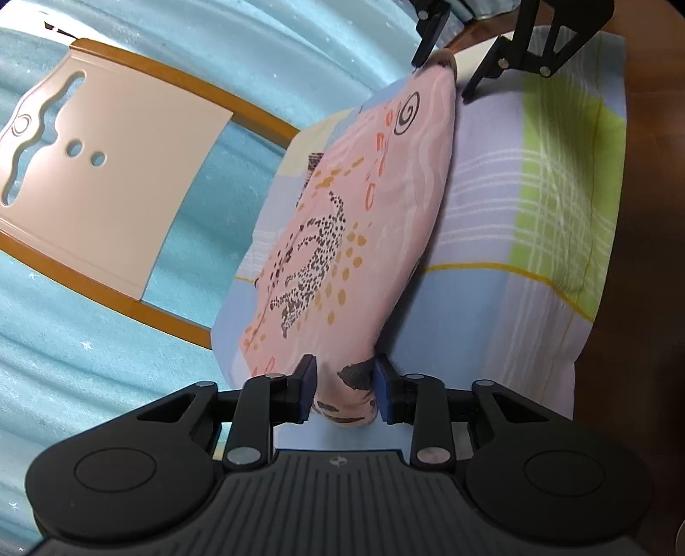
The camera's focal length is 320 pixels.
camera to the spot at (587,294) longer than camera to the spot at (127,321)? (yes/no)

No

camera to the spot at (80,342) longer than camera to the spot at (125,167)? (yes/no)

Yes

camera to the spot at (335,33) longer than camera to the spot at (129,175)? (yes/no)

Yes

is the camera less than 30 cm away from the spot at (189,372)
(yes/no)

No

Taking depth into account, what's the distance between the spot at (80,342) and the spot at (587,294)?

Approx. 80.0 cm

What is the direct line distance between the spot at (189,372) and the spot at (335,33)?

Approx. 112.3 cm

